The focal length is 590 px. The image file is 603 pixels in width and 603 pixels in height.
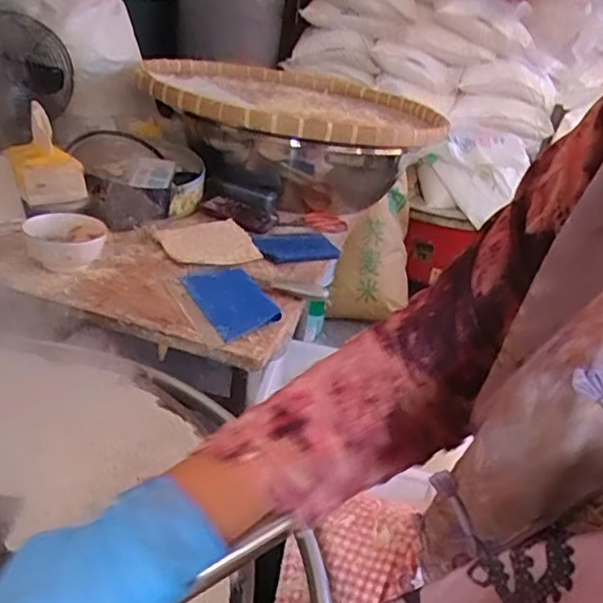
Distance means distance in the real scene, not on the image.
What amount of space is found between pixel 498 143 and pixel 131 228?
1280 mm

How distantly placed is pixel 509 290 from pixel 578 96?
2025 mm

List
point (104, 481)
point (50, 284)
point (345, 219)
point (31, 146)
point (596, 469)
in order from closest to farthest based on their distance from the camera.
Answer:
point (596, 469), point (104, 481), point (50, 284), point (31, 146), point (345, 219)

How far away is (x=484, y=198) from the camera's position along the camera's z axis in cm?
197.9

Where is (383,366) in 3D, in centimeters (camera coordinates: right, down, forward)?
(5.2, 4.2, 37.9)

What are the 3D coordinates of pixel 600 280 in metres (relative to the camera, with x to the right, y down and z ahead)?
(0.120, -0.009, 0.239)

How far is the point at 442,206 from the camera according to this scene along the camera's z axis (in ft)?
6.486

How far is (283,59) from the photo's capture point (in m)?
1.987

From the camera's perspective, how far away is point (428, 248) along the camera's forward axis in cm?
204.1

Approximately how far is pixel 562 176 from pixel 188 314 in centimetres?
62.6

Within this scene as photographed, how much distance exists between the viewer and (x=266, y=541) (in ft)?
1.082

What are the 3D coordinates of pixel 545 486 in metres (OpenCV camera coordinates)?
(0.090, 0.068, 0.218)

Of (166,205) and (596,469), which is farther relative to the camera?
(166,205)

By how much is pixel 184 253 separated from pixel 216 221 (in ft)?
0.456

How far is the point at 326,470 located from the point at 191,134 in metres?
1.025

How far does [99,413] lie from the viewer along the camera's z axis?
60.8 centimetres

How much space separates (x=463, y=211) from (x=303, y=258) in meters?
1.117

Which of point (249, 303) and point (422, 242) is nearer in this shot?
point (249, 303)

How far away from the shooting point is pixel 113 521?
0.292 metres

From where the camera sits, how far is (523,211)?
0.294 m

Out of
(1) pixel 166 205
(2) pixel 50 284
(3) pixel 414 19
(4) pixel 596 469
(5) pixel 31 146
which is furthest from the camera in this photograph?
(3) pixel 414 19

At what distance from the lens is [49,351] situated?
725mm
